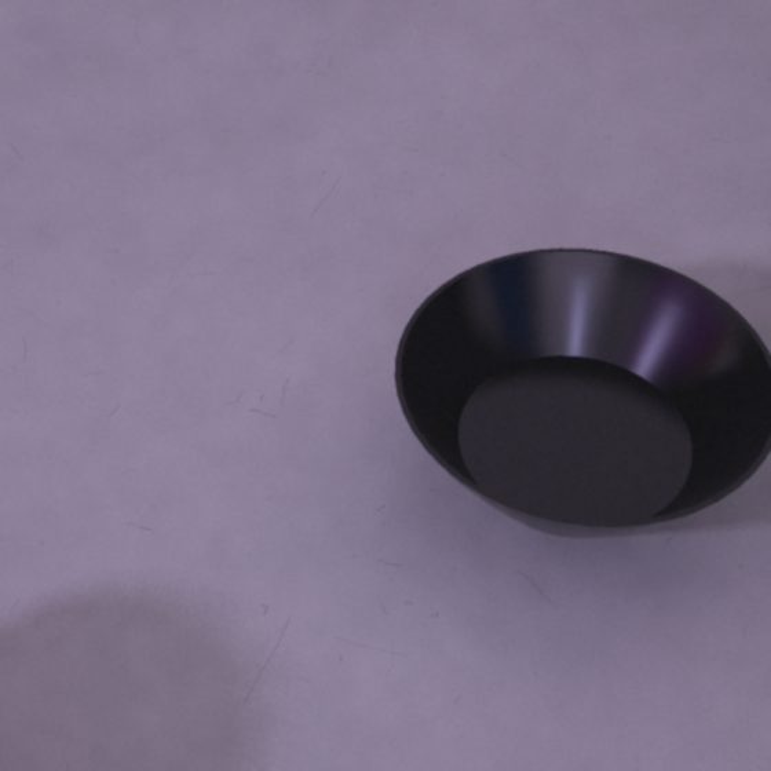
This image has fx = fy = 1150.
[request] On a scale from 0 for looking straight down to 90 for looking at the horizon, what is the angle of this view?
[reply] 43°
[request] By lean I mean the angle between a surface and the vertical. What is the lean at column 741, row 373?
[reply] 30°
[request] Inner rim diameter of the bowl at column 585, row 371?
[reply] 3.5 inches
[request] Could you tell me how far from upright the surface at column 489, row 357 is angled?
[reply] 34°
